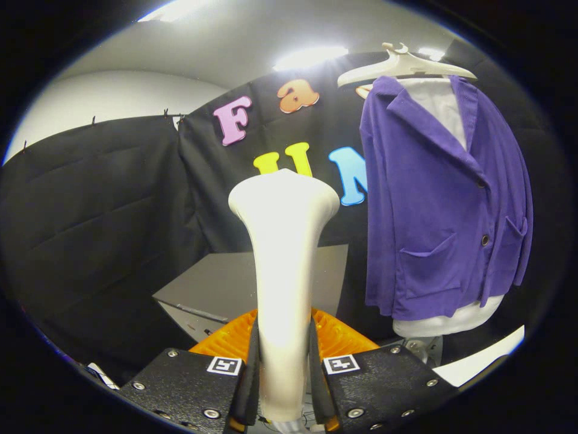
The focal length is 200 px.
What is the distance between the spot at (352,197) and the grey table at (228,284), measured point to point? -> 67.4 cm
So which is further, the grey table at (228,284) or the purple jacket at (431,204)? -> the grey table
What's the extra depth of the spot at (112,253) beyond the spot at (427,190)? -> 37.8 cm
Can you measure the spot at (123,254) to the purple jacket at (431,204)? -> 118.7 cm
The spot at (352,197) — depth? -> 87.2 cm
